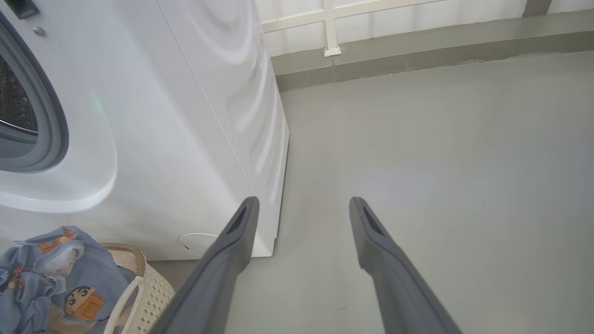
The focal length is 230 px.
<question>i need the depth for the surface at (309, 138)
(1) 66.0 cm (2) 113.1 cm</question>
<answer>1</answer>
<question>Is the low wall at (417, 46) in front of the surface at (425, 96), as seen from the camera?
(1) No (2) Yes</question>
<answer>1</answer>
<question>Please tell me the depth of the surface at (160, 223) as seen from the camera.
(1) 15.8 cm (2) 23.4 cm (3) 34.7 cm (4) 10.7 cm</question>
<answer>3</answer>
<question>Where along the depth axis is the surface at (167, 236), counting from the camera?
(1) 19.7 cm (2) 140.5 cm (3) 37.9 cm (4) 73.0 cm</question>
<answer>3</answer>
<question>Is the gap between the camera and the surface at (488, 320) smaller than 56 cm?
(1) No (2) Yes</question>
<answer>2</answer>
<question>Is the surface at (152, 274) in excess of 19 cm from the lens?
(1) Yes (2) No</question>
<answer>1</answer>
